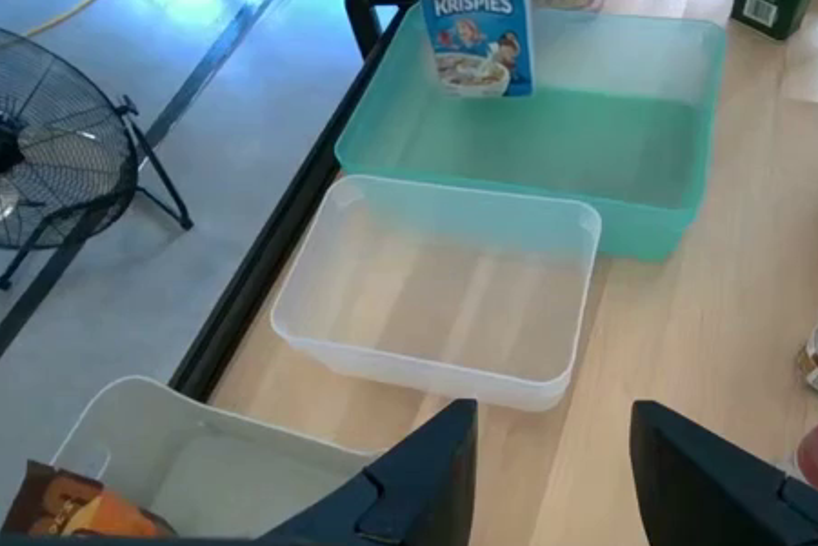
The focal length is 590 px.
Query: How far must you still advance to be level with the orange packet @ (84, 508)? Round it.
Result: 14 cm
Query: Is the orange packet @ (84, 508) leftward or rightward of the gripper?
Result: Left
